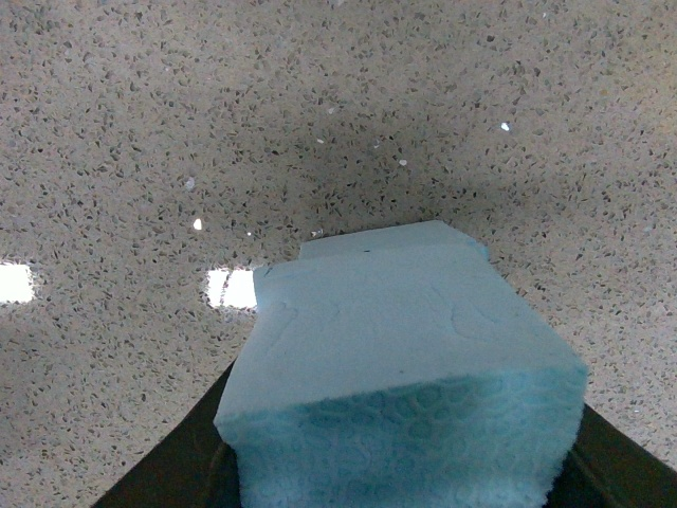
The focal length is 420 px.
Operator: Point (19, 213) and point (423, 413): which is further from the camera?
Robot: Point (19, 213).
Operator: How far away does point (488, 318) sit from the point where this was shot, in cm?
Robot: About 6.9 centimetres.
Operator: How far is the held block at (402, 360) located from point (282, 483), in cm?
Robot: About 2.6 centimetres.
Operator: Is point (282, 483) or is point (604, 43) the farther one from the camera?
Robot: Point (604, 43).
Operator: Looking at this photo, what's the depth of the held block at (402, 360), in cm?
Robot: About 6.2 centimetres.
